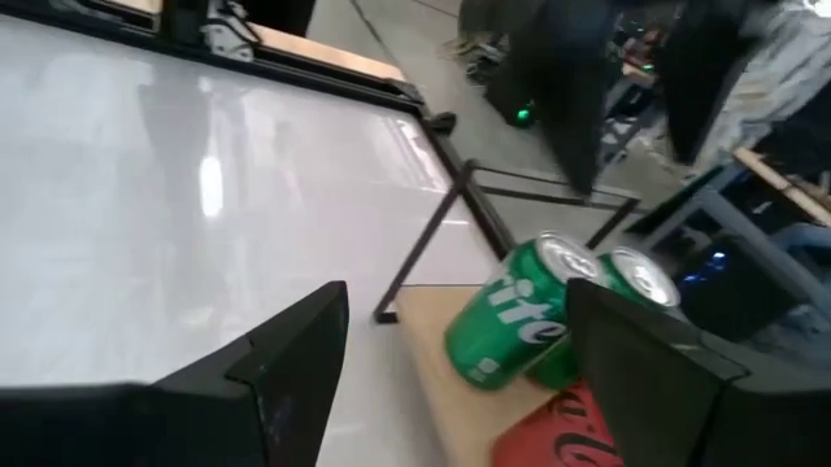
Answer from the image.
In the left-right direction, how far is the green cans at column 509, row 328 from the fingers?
Right: 0.055m

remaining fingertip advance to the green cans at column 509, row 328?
About 0.150m

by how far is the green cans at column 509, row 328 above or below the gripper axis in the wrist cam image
Down: 0.108m

